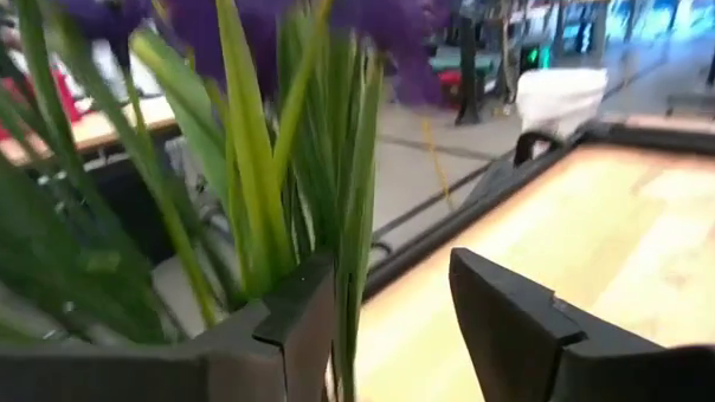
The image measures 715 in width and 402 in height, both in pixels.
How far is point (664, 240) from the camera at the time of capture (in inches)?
15.11

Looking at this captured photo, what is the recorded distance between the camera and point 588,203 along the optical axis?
1.535ft

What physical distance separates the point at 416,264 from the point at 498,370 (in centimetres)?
33.9

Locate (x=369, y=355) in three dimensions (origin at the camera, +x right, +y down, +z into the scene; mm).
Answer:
(10, 128, 314)

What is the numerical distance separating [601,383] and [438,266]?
36.1cm

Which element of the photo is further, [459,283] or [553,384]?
[459,283]

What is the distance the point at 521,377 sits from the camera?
6.9 cm

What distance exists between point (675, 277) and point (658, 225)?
0.299 ft

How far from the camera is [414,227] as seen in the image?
2.137 metres

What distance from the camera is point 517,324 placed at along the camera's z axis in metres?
0.070

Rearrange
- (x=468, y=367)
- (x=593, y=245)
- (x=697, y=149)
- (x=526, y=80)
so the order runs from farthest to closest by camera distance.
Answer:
(x=526, y=80)
(x=697, y=149)
(x=593, y=245)
(x=468, y=367)

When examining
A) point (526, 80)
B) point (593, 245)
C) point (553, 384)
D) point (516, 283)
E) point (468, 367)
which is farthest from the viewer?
point (526, 80)

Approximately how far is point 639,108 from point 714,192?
3.409 m

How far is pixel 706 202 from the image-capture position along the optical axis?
431 millimetres

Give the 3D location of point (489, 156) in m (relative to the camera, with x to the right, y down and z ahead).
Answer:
(0.991, -0.333, 2.881)

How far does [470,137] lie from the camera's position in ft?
10.869

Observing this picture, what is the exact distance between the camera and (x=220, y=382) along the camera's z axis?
3.8cm

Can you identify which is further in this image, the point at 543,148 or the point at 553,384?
the point at 543,148

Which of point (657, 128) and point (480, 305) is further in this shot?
point (657, 128)

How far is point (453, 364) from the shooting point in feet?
0.962

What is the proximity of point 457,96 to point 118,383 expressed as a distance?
13.032 ft

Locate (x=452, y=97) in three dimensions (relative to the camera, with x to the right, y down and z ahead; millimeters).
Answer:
(939, -1022, 3792)

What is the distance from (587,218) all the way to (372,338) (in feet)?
0.970
